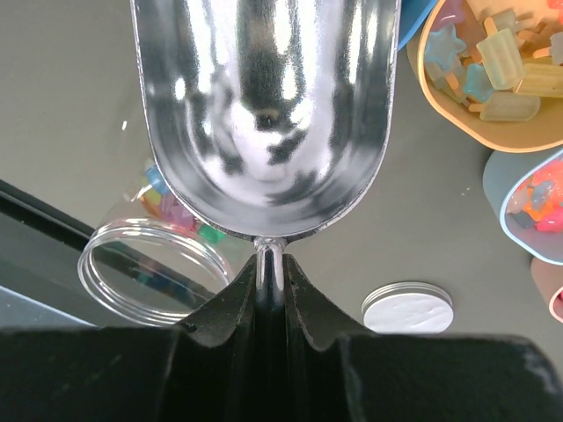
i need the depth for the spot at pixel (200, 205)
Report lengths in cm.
I'd say 10.4 centimetres.

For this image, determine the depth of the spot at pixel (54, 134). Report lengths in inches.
I'd say 9.7 inches.

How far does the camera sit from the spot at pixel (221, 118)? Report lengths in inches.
I'd say 3.8 inches.

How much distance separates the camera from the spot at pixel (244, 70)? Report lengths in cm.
Close to 9.3 centimetres.

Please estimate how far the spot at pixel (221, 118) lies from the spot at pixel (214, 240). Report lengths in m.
My estimate is 0.186 metres.

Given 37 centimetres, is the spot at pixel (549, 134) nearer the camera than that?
yes

